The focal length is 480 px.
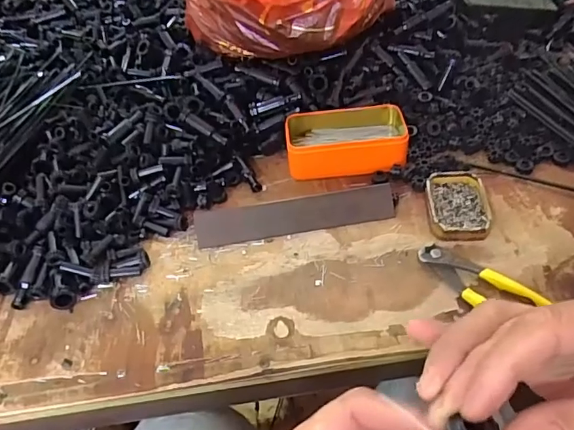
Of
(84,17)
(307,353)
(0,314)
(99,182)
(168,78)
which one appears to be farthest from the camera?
(84,17)

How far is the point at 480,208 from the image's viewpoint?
520 mm

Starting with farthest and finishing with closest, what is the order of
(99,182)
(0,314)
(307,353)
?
1. (99,182)
2. (0,314)
3. (307,353)

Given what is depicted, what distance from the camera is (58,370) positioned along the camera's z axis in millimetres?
438

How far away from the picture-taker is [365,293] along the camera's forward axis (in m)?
0.472

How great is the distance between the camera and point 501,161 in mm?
571

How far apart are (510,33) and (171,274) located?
62.3 centimetres

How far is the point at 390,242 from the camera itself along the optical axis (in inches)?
20.18

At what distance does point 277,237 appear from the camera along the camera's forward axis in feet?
1.736

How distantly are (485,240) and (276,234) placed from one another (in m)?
0.220

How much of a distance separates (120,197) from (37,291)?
0.129 metres

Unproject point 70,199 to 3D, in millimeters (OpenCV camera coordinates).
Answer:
(-239, -17, 539)

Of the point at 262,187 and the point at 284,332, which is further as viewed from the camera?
the point at 262,187

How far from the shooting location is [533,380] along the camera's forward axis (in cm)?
22.7

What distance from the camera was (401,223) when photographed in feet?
1.731

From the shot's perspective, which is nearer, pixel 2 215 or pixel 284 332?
pixel 284 332

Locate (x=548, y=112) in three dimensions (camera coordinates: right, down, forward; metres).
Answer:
(0.319, -0.125, 0.585)

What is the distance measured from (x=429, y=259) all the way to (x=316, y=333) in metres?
0.135

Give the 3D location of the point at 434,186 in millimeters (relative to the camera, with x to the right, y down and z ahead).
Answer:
(167, -32, 543)

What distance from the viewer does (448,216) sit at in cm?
51.6

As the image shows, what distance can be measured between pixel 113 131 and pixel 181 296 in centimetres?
22.2

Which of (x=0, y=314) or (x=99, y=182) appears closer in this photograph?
(x=0, y=314)

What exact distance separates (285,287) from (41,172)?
0.999 feet
